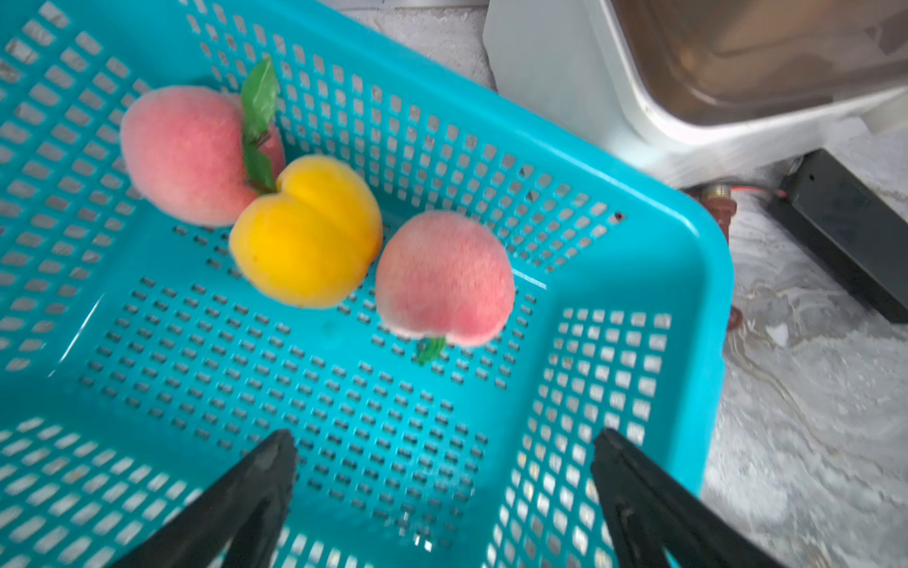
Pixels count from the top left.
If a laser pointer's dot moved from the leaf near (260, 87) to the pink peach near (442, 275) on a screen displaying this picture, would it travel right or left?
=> right
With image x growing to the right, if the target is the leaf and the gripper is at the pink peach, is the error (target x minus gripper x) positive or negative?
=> negative
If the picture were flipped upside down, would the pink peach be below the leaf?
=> no
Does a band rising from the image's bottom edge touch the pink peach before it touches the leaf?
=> yes
